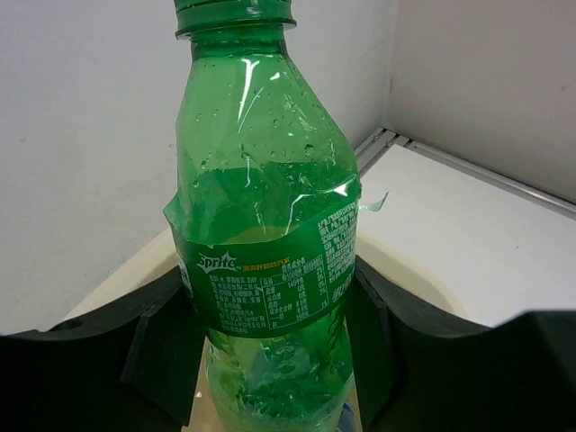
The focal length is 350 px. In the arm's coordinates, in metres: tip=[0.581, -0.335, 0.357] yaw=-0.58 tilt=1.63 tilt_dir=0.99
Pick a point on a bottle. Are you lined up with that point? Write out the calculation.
Bottle: at (262, 226)
Where the gripper would land if lowered vertically: (275, 260)
Offset right in the image: about 0.006 m (as if seen from straight overhead; perspective puts the point's pixel left of the landing spot)
Offset up in the image: about -0.027 m (as if seen from straight overhead; perspective puts the point's pixel above the landing spot)
Image right, in the arm's axes = (cos(yaw), sin(yaw)) = (cos(-0.58), sin(-0.58)) = (0.836, -0.548)
Image up, in the arm's axes = (-sin(yaw), cos(yaw)) = (0.548, 0.836)
Move = offset right * image right + offset up * image up = 0.006 * (0.836, -0.548) + (-0.027) * (0.548, 0.836) = (-0.010, -0.026) m
Goal = tip + move = (0.581, -0.335) + (-0.010, -0.026) = (0.571, -0.361) m
Distance to move = sqrt((-0.010)^2 + (-0.026)^2) = 0.028 m
Lined up (within 0.02 m)? 0.028 >= 0.02, so no
